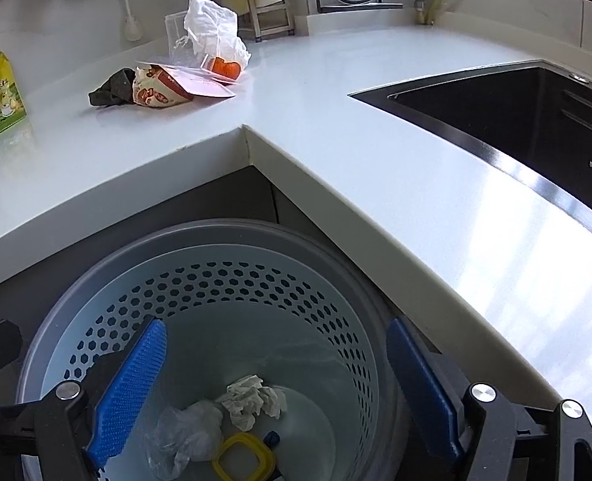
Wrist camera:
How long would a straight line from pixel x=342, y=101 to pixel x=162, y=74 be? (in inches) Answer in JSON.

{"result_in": 7.6}

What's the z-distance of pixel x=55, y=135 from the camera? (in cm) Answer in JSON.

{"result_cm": 34.3}

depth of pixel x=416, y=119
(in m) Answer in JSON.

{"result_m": 0.230}

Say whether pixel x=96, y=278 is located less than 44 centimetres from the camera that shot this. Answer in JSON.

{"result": true}

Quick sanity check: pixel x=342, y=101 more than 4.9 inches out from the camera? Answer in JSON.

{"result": true}

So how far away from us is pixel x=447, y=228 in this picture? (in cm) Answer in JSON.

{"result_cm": 14.3}

